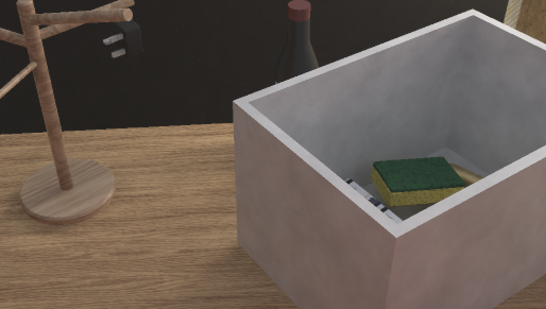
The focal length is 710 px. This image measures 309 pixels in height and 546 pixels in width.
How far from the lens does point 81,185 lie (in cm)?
98.2

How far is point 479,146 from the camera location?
3.341 feet

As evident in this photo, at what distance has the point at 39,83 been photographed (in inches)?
34.02

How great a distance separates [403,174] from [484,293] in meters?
0.201

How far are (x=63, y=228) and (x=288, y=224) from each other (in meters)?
0.336

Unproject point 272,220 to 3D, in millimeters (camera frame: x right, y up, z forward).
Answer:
(-1, -75, 805)

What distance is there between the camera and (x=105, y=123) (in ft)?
5.023

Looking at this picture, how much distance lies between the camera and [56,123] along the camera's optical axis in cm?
90.6

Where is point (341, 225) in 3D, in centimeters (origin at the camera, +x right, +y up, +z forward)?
(6.6, -6.9, 68.3)

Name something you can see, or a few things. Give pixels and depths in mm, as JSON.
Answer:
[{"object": "charger", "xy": [125, 38], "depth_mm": 891}, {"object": "sponge", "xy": [415, 181], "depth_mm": 927}]

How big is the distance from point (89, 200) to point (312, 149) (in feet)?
1.036

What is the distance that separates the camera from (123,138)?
3.582ft

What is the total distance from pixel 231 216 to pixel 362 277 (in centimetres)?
30.8

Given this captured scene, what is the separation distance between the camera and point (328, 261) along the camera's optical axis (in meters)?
0.730

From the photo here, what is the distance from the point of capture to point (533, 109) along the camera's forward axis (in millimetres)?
916
